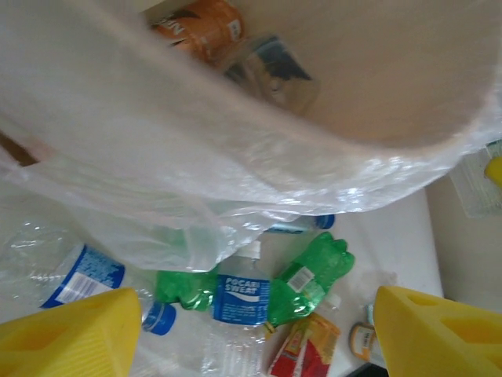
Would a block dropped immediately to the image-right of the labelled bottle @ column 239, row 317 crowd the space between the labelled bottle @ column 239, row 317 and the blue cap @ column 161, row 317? No.
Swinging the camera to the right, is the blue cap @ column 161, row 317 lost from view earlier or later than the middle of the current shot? Earlier.
